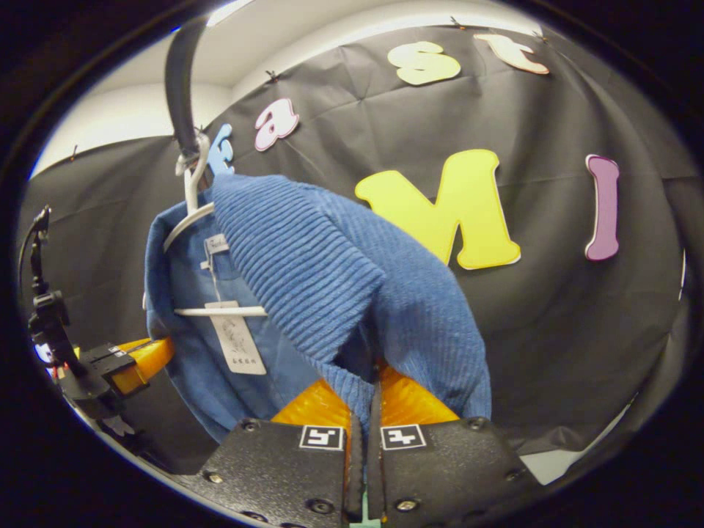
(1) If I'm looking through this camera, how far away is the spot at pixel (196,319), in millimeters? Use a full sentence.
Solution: From the viewpoint of this photo, the spot at pixel (196,319) is 199 mm away.
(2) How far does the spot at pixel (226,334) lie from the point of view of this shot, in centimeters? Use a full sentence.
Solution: From the lens, the spot at pixel (226,334) is about 19.2 cm away.
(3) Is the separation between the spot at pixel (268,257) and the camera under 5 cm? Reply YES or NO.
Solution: NO.
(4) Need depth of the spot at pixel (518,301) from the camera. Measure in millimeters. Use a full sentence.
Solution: The distance between the lens and the spot at pixel (518,301) is 435 mm.
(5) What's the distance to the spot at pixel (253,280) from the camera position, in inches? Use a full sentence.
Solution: The spot at pixel (253,280) sits 4.0 in from the camera.
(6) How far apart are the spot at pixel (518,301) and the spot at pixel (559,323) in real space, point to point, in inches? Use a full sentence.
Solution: The spot at pixel (559,323) lies at a distance from the spot at pixel (518,301) of about 6.1 in.
